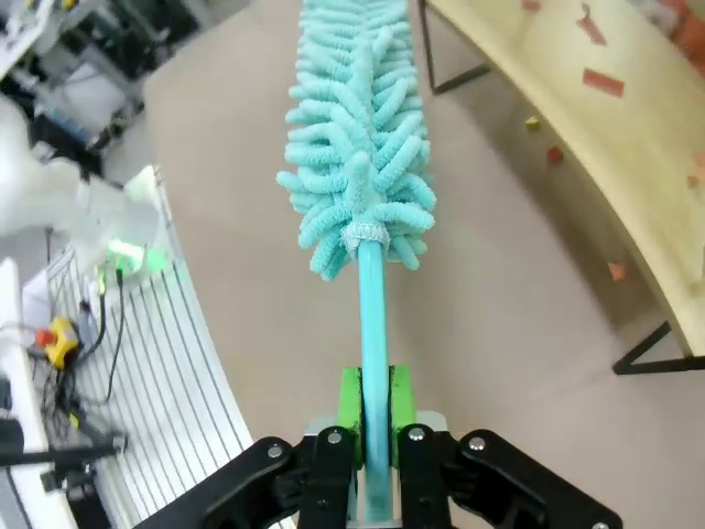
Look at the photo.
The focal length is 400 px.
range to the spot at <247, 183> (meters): 0.513
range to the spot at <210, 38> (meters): 0.619
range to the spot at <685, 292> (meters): 0.210
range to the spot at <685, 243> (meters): 0.217
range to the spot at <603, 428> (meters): 0.339
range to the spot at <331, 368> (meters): 0.429
